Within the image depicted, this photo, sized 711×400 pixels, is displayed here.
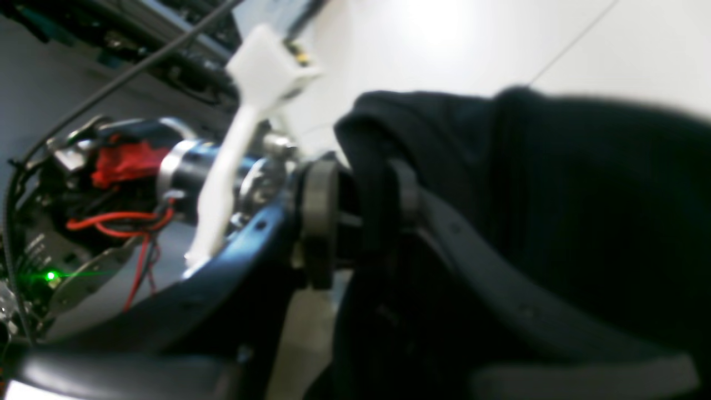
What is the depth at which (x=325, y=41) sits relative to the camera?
0.415 m

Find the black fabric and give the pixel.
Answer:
(556, 211)

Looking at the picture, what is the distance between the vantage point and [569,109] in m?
0.170
